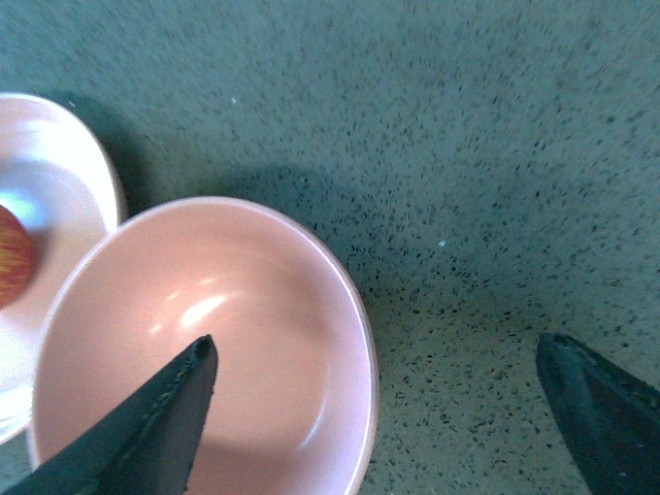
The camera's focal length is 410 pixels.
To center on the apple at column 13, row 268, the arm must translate left.
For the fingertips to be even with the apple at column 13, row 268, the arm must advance 0.098 m.
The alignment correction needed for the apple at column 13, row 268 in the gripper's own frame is 0.169 m left and 0.041 m down.
